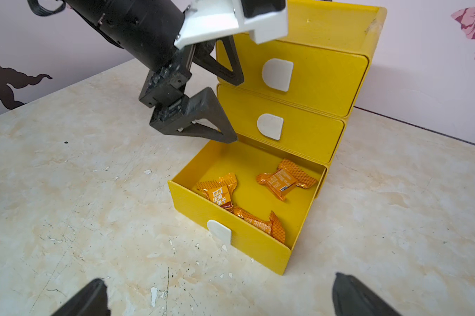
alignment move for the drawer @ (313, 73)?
Right 4.1 inches and up 1.8 inches.
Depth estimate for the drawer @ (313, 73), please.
About 11.0 inches.
